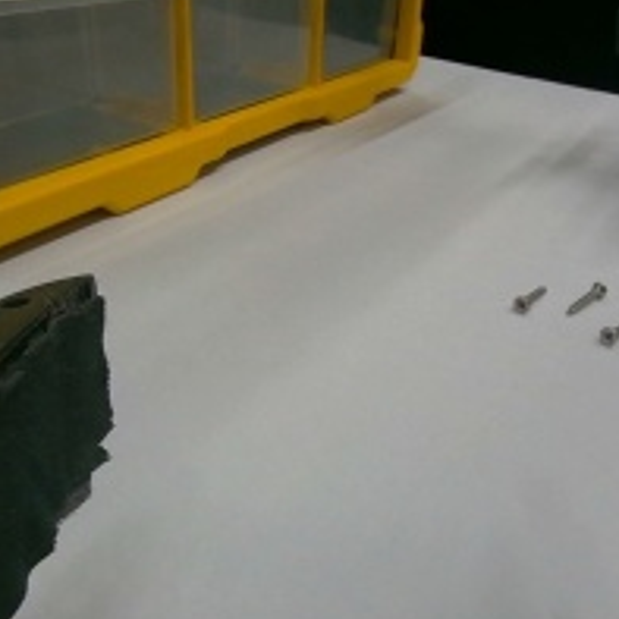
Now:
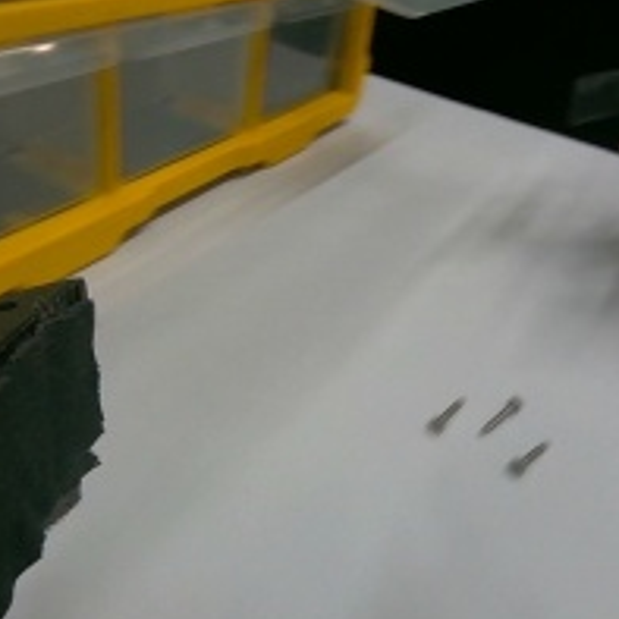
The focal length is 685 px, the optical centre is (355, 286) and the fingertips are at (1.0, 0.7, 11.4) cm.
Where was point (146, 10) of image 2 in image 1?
out of view
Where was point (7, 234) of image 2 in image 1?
[96, 156]
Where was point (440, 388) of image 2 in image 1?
[521, 279]
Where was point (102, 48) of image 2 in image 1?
out of view
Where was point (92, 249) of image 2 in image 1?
[172, 179]
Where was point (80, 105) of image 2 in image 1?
[157, 47]
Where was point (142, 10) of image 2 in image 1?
out of view
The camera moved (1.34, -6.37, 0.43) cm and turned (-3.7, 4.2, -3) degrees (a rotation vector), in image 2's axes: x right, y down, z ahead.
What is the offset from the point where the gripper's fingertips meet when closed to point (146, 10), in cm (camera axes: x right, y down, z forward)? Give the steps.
Match in image 1: out of view, so can't triangulate
Estimated depth ≈ 30.7 cm
Right of the camera ≈ -9.5 cm
Down from the camera ≈ -12.5 cm
Offset = (right, down, depth) − fingertips = (-9.5, -12.5, 30.7) − (1.0, 0.7, 11.4) = (-10.5, -13.2, 19.3) cm
Between the fingers? no
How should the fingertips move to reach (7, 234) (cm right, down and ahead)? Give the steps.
Match in image 1: (96, 156)
Lens distortion: small
Corrected for the turn = (96, 156) rotated by (3.7, -4.2, 3) degrees = (41, 89)
Disparity in y = 89 − 234 = -145 px
Pixels from centre = 89 − 286 = -197 px
Depth = (focal length × move down − pixels from centre × move ahead) / disparity = (685 × (-6.37) − (-197) × 0.43) / (-145) = (-4363.45 − (-84.71)) / (-145) = -4278.74 / (-145) = 29.5 cm
Right of the camera = (x − centre x) × depth / focal length = (7 − 355) × 29.5 / 685 = -15.0 cm
Down from the camera = (y − centre y) × depth / focal length = (234 − 286) × 29.5 / 685 = -2.2 cm
Offset = (right, down, depth) − fingertips = (-15.0, -2.2, 29.5) − (1.0, 0.7, 11.4) = (-16.0, -2.9, 18.1) cm
Between the fingers? no
